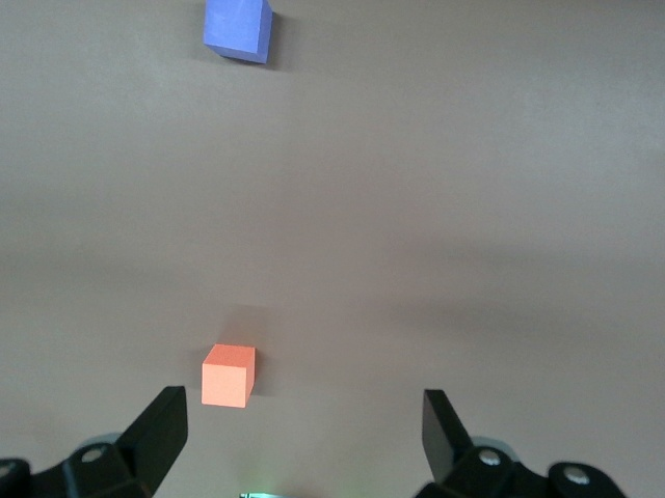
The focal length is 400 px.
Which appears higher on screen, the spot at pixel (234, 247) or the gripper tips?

the spot at pixel (234, 247)

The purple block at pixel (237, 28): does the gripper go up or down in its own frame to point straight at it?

up

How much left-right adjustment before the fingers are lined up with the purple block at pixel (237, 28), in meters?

0.09 meters to the left

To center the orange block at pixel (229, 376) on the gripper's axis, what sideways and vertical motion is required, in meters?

0.13 meters to the left; 0.15 meters down

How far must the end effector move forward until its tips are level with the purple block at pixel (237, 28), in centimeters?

30 centimeters

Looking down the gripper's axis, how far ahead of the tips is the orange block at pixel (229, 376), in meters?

0.37 meters

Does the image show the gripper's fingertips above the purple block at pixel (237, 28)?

no

